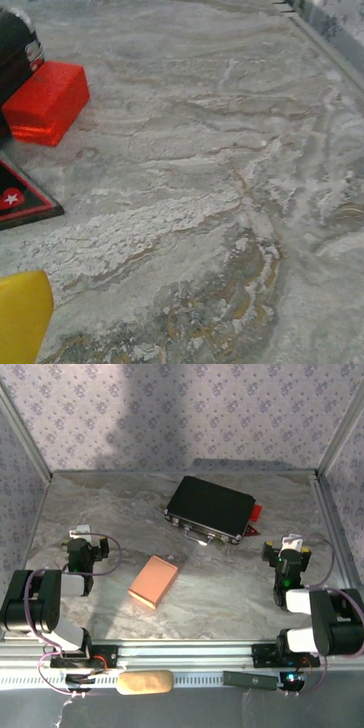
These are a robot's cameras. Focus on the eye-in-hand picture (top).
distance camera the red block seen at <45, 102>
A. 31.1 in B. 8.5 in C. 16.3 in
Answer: B
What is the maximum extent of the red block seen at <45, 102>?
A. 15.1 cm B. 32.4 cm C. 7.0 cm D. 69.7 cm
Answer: C
